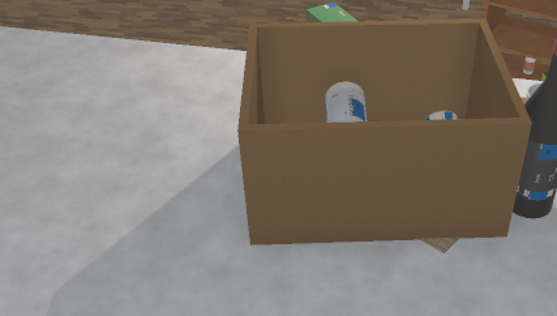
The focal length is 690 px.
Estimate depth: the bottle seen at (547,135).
39 inches
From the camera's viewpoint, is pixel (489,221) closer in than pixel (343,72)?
Yes
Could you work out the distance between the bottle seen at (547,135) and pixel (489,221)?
6 inches
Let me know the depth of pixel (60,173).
49 inches
